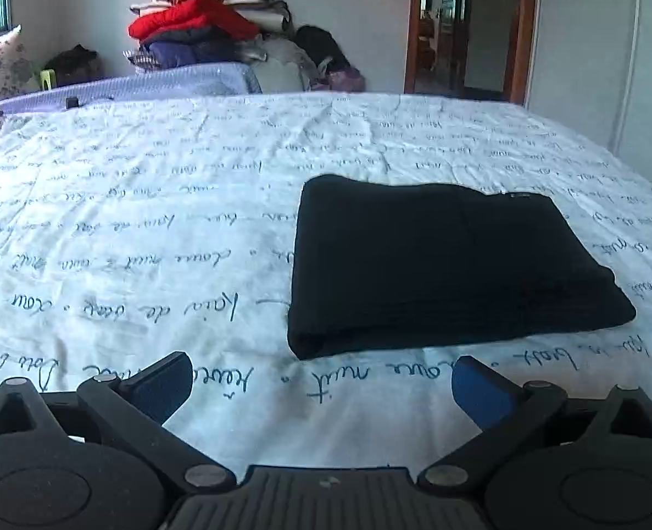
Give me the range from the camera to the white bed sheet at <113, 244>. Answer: ~13.7 inches
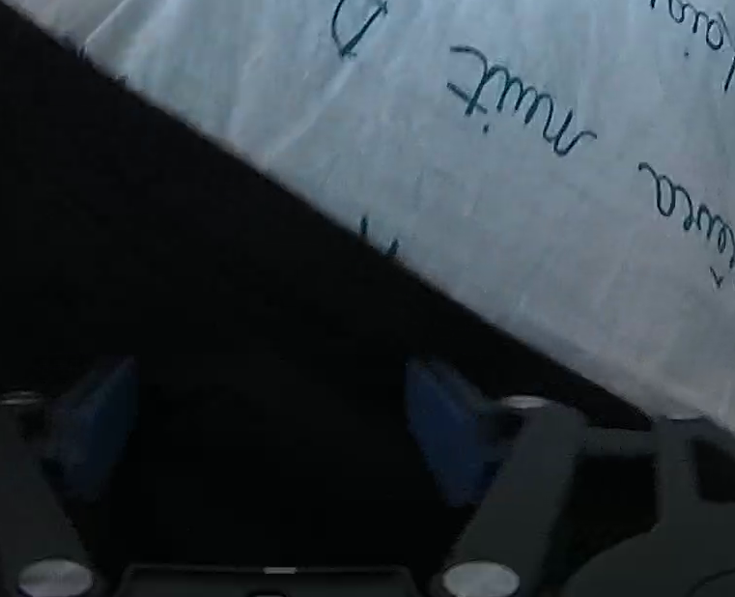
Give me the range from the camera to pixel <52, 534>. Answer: ~2.6 inches
